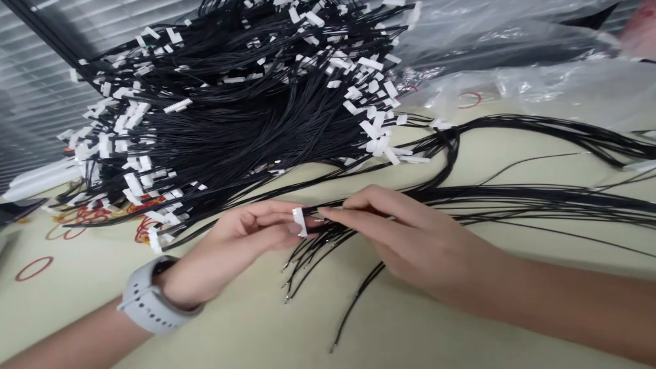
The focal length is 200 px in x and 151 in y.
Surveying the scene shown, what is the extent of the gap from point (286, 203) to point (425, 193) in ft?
0.476

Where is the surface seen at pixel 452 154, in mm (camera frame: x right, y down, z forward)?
(150, -51, 293)

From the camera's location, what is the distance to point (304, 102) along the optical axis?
0.268m

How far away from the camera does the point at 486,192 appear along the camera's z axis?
0.241 meters

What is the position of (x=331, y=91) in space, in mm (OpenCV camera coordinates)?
(4, -170, 274)

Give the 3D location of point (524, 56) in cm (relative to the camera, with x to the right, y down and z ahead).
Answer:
(31.7, -28.5, 39.5)

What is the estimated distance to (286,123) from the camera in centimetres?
26.5

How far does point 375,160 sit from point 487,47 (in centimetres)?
35.1

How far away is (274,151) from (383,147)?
0.138 metres

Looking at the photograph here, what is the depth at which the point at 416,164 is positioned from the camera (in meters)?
0.284

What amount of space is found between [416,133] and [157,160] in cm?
36.5

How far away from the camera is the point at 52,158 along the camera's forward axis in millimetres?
404

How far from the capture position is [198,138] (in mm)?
218

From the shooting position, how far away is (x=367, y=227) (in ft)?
0.474

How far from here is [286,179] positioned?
0.275m

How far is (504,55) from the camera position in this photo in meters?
0.388

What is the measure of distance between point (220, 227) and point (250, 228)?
30 millimetres
